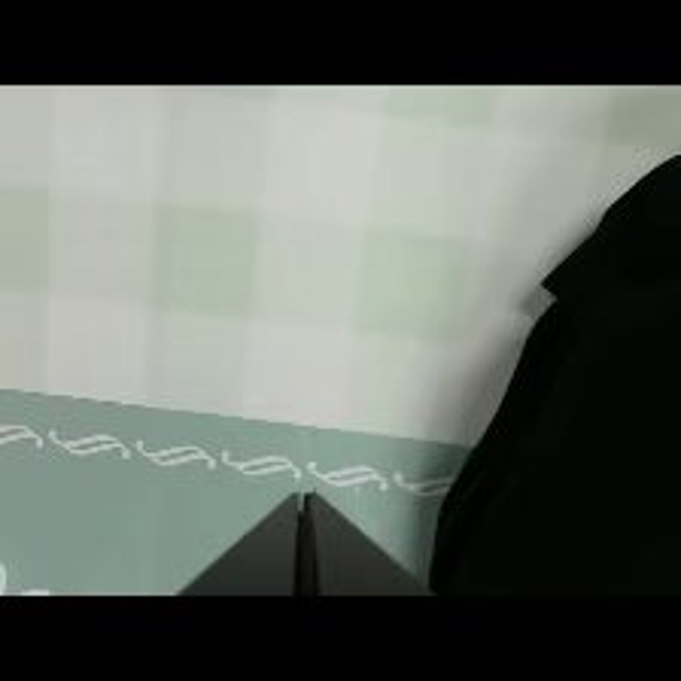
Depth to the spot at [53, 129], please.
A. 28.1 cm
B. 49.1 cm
A
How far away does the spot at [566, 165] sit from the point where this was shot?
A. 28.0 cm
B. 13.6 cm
A
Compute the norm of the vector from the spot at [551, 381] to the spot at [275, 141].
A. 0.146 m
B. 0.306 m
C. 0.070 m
A
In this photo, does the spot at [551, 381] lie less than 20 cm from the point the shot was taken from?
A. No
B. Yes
A
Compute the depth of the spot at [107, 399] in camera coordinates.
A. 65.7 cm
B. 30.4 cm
B
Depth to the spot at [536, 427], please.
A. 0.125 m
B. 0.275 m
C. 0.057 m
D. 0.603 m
B
